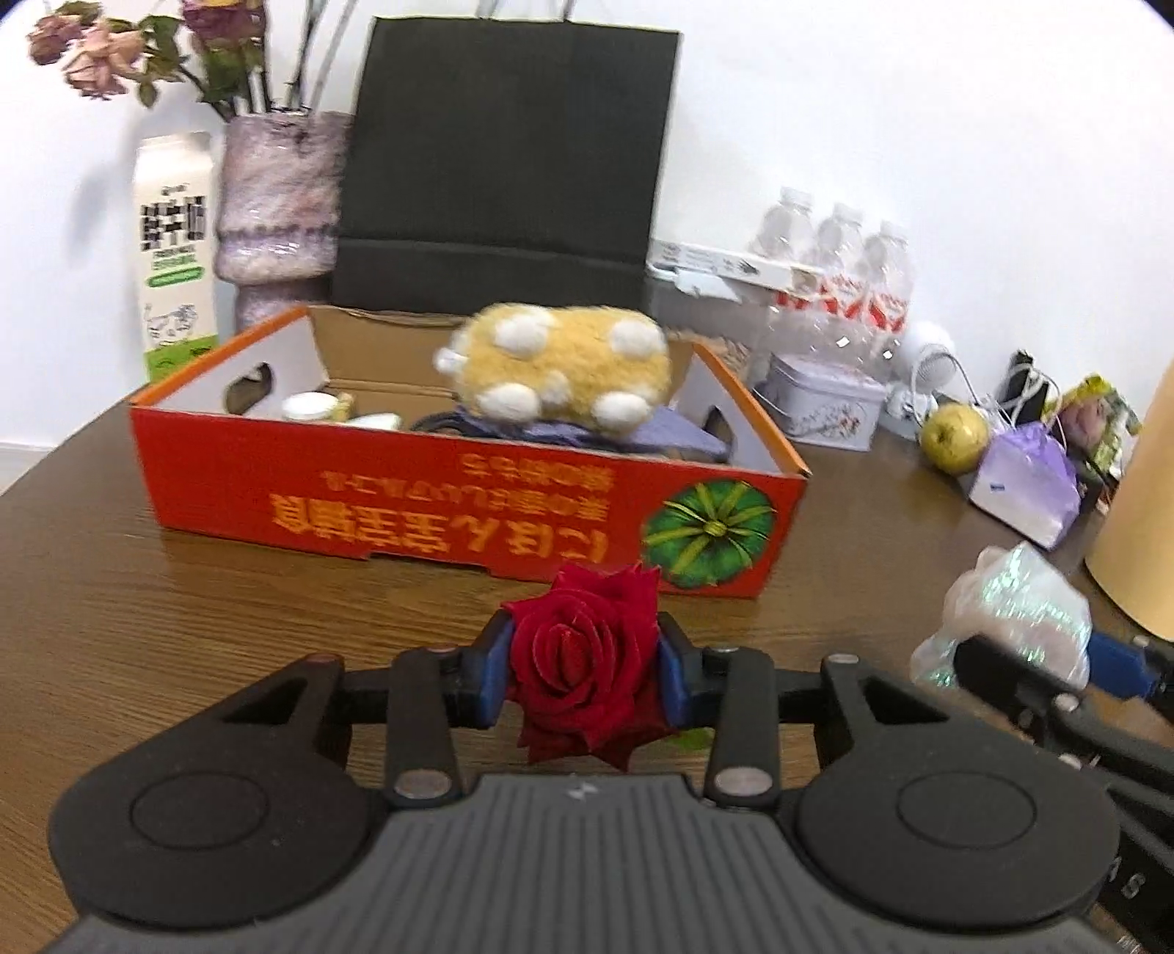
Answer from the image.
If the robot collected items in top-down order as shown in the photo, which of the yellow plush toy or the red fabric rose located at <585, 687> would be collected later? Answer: the red fabric rose
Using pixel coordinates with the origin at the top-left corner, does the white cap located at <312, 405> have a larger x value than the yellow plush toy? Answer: no
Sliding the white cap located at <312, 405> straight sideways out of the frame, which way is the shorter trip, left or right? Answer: left
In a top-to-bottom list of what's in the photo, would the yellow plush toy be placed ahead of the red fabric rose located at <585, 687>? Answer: yes
